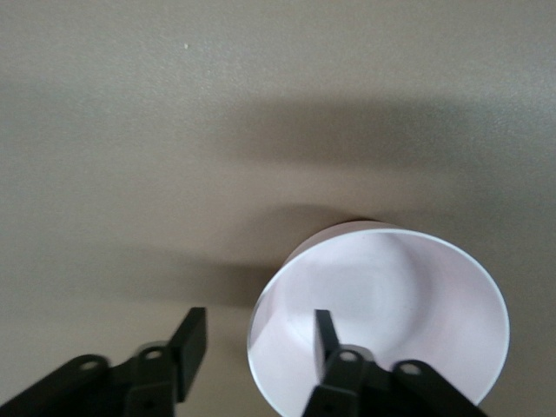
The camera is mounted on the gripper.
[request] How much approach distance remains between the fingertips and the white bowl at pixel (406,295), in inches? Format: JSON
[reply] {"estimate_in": 0.9}
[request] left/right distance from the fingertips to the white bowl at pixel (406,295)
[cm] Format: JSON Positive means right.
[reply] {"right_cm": 8.0}
